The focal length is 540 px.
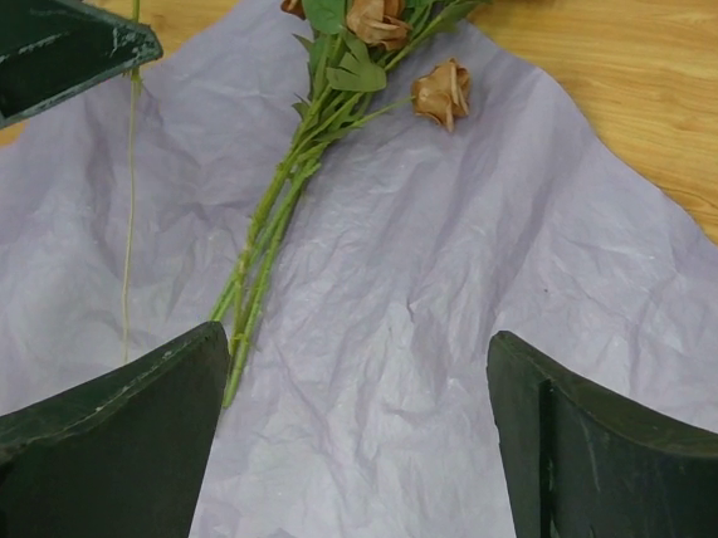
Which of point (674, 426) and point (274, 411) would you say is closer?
point (674, 426)

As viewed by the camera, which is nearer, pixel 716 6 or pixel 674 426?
pixel 674 426

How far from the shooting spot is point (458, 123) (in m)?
0.393

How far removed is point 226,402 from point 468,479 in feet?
0.577

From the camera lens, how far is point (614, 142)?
360mm

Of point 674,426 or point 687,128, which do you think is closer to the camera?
point 674,426

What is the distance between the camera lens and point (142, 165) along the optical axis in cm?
45.9

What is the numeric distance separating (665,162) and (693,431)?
0.324 metres

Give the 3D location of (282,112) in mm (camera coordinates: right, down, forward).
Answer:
(-64, -131, 453)

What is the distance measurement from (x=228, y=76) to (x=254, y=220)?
0.546 ft

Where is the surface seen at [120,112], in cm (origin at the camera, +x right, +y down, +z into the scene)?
(-20.5, -13.5, 47.0)

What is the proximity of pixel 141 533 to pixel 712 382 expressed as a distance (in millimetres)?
314

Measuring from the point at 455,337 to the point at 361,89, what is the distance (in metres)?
0.179

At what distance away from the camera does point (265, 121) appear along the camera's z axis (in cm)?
45.6

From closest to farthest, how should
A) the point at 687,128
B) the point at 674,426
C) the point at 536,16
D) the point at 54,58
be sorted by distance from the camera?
the point at 674,426
the point at 54,58
the point at 687,128
the point at 536,16

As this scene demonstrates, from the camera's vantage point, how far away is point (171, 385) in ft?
0.365

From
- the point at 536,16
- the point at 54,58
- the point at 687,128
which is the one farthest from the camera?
the point at 536,16

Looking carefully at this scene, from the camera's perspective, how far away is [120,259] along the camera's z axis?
42.8cm

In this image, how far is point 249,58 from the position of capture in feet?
1.578

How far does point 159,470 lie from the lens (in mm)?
106

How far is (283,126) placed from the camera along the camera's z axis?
448 millimetres

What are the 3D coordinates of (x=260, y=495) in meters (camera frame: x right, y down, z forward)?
(-0.066, 0.154, 0.366)

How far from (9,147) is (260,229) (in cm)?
24.8
